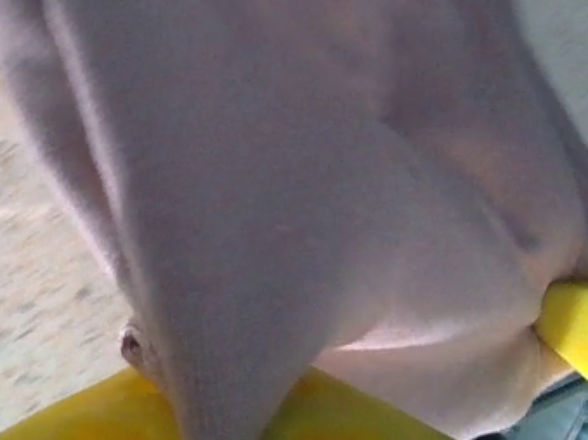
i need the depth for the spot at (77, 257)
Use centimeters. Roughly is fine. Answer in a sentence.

Along the camera's viewing axis, the spot at (77, 257) is 20 centimeters out.

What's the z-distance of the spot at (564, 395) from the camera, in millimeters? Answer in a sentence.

The range from the camera to the spot at (564, 395) is 674 millimeters.

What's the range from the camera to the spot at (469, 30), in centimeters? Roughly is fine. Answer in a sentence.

The spot at (469, 30) appears at a camera distance of 24 centimeters.

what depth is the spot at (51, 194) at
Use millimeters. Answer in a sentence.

From the lens, the spot at (51, 194) is about 182 millimeters away.

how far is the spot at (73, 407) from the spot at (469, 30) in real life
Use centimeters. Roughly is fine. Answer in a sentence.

Taking depth into account, the spot at (469, 30) and the spot at (73, 407) are 21 centimeters apart.

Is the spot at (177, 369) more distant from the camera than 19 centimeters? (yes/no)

No.

